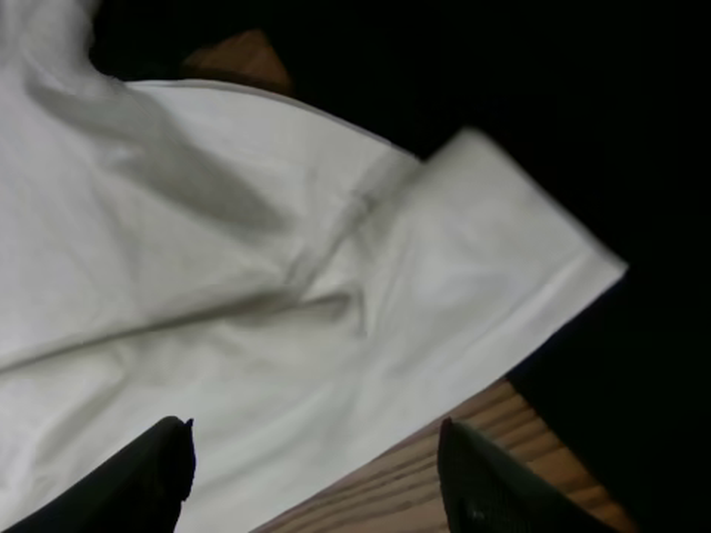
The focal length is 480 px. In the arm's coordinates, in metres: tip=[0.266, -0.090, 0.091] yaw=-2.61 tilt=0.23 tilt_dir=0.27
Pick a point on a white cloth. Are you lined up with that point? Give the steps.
White cloth: pixel (147, 250)
Spot straight below the gripper: (373, 265)
Gap right in the picture: about -0.099 m
Gap up in the picture: about -0.003 m
Picture right, in the arm's axes = (cos(yaw), sin(yaw)) = (cos(-2.61), sin(-2.61)) = (-0.862, -0.507)
Picture up, in the arm's axes = (-sin(yaw), cos(yaw)) = (0.507, -0.862)
Move = gap right * picture right + gap up * picture up = -0.099 * (-0.862, -0.507) + (-0.003) * (0.507, -0.862) = (0.084, 0.053) m
Target = tip + move = (0.266, -0.090) + (0.084, 0.053) = (0.350, -0.037) m
Length of the move = sqrt(0.084^2 + 0.053^2) = 0.099 m
Lined up (within 0.02 m)? 0.099 >= 0.02, so no
